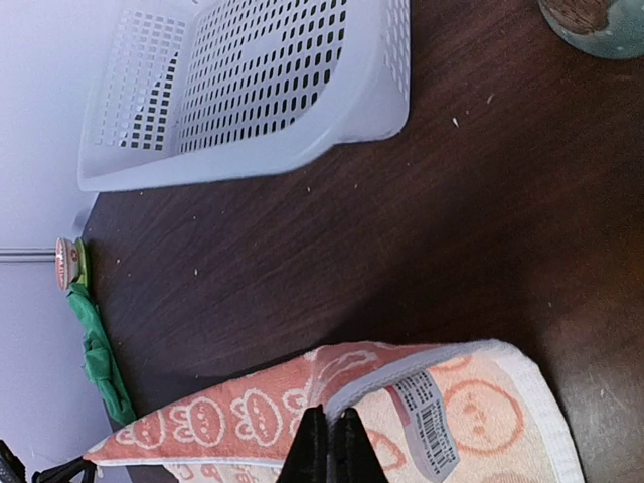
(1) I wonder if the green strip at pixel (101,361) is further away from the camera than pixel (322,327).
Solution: Yes
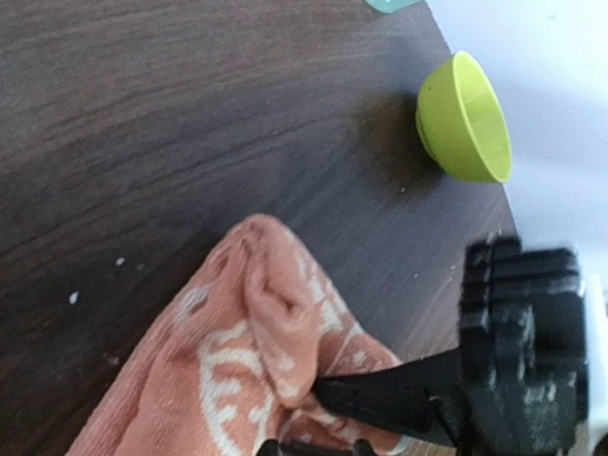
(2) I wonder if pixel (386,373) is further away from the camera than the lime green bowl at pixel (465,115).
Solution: No
